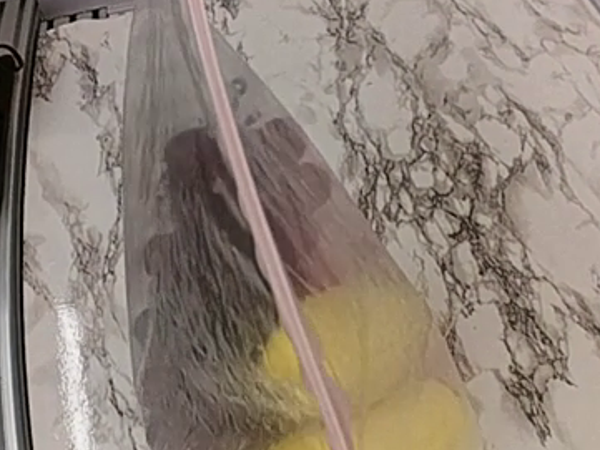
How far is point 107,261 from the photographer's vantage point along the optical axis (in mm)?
462

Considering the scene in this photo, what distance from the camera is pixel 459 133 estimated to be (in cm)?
53.9

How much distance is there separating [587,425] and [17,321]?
1.549 ft

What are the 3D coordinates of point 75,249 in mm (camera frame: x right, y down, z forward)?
(-193, 22, 468)

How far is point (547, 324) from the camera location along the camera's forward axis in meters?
0.44

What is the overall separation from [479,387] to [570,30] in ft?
1.54

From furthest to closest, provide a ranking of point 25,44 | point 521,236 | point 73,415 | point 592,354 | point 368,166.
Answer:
point 25,44
point 368,166
point 521,236
point 592,354
point 73,415

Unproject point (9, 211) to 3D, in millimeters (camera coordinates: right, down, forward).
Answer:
(-269, -11, 484)

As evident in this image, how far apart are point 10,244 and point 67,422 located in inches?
6.72

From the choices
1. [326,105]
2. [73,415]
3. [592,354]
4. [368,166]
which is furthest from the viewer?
[326,105]

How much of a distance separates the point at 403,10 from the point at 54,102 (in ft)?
1.32

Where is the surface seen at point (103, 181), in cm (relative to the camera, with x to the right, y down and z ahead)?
(-17.9, -3.9, 50.3)

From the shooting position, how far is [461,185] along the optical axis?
20.03 inches

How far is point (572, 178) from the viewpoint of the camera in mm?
516

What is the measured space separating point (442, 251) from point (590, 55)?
1.145ft

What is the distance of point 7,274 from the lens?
455 millimetres

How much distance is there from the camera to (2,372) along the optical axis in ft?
1.35

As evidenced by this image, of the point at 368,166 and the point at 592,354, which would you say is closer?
the point at 592,354

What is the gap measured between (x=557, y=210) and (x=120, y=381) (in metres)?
0.41

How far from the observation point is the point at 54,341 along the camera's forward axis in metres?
0.43

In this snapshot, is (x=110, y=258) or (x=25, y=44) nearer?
(x=110, y=258)

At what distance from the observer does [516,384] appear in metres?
0.42

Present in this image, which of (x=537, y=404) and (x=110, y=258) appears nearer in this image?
(x=537, y=404)
